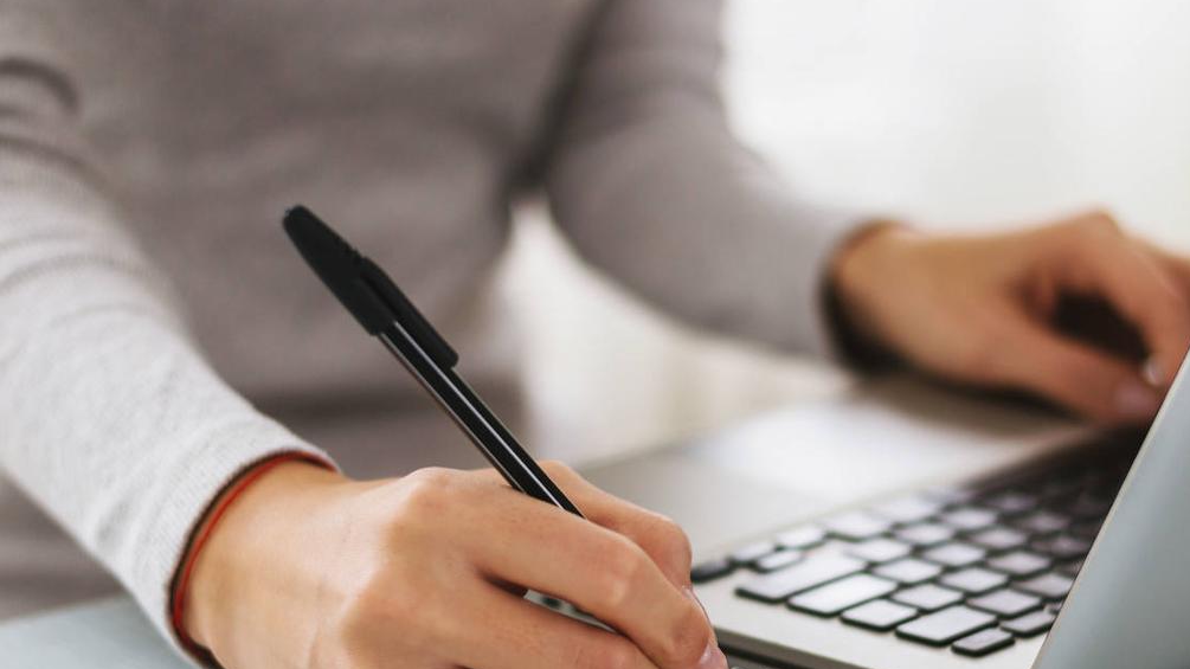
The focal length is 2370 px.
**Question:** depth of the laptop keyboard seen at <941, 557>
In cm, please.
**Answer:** 66.2 cm

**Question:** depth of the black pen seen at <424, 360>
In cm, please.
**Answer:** 57.1 cm

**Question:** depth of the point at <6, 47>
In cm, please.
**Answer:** 76.5 cm

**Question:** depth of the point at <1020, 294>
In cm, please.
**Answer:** 89.0 cm

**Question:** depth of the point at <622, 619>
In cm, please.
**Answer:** 53.6 cm

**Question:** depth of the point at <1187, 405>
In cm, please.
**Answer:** 54.1 cm

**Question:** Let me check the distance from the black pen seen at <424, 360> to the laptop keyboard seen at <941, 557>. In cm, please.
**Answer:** 16.9 cm

